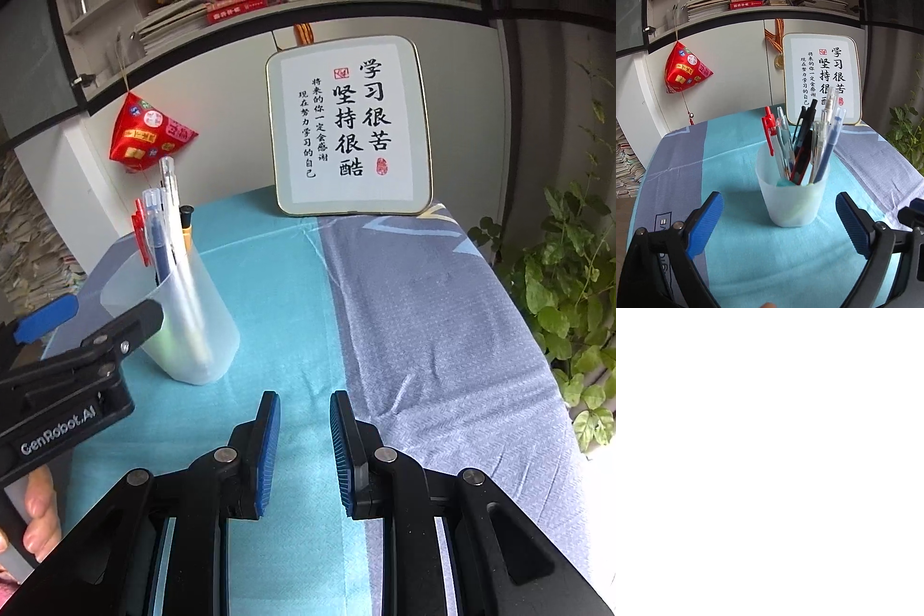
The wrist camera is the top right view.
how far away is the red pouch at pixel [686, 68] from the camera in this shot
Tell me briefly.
0.393 metres from the camera.

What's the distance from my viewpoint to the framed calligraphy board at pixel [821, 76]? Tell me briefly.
Close to 0.316 metres.

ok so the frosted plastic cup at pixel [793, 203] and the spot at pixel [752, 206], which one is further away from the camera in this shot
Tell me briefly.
Looks like the spot at pixel [752, 206].

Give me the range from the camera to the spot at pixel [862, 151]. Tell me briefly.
Depth: 0.268 metres.

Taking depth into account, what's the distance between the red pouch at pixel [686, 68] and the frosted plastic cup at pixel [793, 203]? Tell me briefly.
~0.512 metres

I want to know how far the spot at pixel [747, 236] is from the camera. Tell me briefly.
Looks like 0.177 metres.

